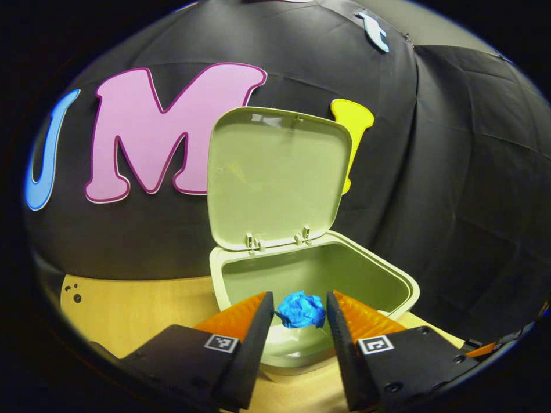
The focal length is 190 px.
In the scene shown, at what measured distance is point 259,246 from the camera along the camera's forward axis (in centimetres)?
24.8

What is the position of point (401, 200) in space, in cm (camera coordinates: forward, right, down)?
(61.2, 49.4, -3.1)

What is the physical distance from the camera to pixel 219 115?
29.6 centimetres

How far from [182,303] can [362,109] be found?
75.8 centimetres

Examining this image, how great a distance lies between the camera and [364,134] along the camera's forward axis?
0.442 meters

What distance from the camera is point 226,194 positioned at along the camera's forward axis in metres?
0.212

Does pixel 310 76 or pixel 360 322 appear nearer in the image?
pixel 360 322

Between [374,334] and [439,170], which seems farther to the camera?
[439,170]

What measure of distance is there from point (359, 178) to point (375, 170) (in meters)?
0.082

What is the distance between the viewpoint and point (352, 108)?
0.388 m

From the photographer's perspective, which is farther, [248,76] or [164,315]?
[164,315]

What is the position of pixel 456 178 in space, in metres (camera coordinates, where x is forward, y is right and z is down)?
(0.419, 0.639, -0.123)

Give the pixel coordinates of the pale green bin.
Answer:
[403, 282]

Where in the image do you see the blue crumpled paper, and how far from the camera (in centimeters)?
(301, 310), 11.8 centimeters

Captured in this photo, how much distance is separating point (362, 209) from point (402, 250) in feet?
1.015

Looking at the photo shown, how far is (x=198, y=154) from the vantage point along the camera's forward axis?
31.7 centimetres

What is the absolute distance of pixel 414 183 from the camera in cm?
55.9

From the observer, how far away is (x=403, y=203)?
60.6cm

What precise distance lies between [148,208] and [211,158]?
0.240 metres
